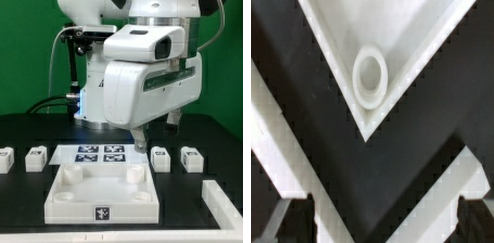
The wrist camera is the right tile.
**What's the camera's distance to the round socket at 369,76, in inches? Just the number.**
7

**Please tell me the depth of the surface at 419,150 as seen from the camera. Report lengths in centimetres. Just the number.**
20

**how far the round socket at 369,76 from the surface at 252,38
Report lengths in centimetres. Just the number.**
12

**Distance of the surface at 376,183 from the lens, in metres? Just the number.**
0.20

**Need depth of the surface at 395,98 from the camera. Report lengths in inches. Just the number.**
6

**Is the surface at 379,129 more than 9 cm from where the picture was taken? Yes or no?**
yes

